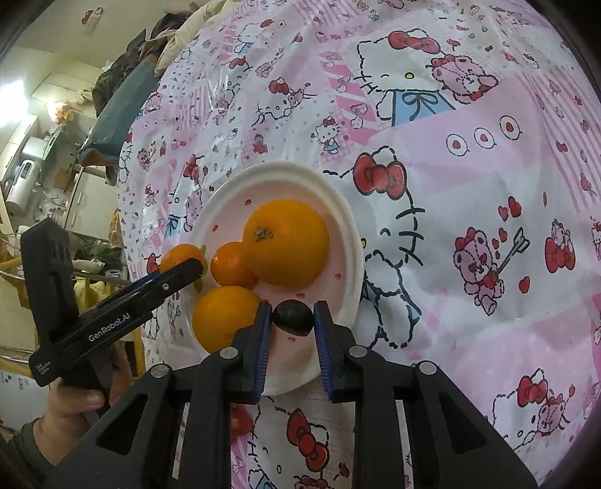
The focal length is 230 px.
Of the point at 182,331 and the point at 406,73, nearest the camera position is the point at 406,73.
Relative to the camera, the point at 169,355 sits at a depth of 26.6 centimeters.
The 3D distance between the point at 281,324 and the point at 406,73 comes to 21.5 centimeters.
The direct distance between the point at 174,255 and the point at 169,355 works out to 17.4 centimeters.
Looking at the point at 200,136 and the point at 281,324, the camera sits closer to the point at 281,324.
